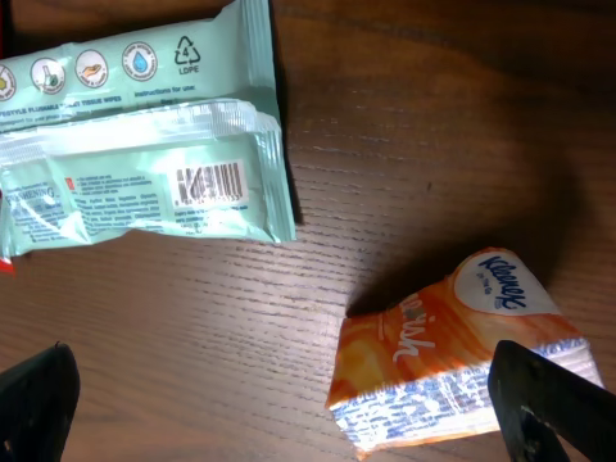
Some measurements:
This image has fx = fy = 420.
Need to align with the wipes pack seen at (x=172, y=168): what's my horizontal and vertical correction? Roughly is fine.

Left: 4 centimetres / up: 3 centimetres.

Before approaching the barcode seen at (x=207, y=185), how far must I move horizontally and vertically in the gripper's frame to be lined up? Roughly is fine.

Left: 3 centimetres / up: 2 centimetres.

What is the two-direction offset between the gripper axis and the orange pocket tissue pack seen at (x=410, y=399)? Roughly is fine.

Right: 4 centimetres / down: 2 centimetres.

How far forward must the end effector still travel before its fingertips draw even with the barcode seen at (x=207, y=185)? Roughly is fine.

About 7 centimetres.

